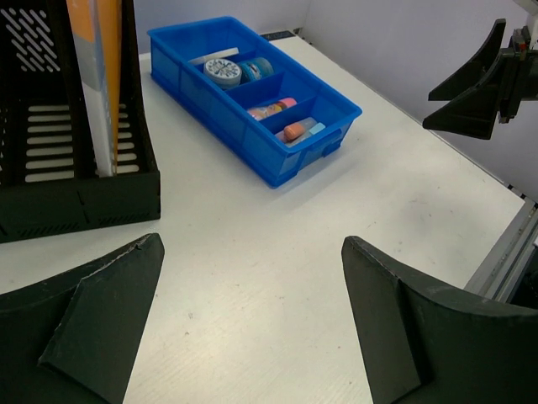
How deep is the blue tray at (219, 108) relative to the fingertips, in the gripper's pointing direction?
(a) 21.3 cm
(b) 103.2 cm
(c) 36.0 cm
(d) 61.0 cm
(c) 36.0 cm
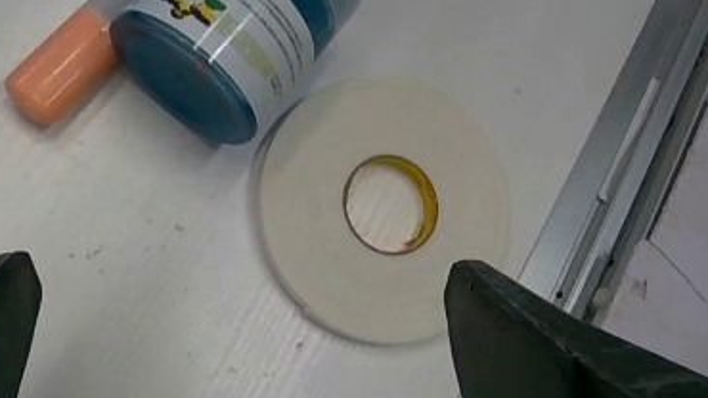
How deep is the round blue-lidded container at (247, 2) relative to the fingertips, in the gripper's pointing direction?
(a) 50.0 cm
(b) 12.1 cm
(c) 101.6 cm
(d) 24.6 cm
(b) 12.1 cm
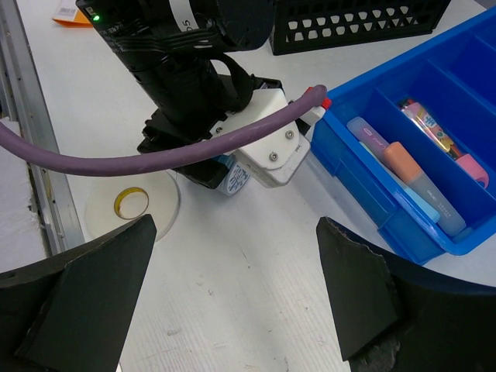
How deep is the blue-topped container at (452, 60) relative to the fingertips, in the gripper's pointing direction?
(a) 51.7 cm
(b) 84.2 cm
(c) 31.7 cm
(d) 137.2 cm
(c) 31.7 cm
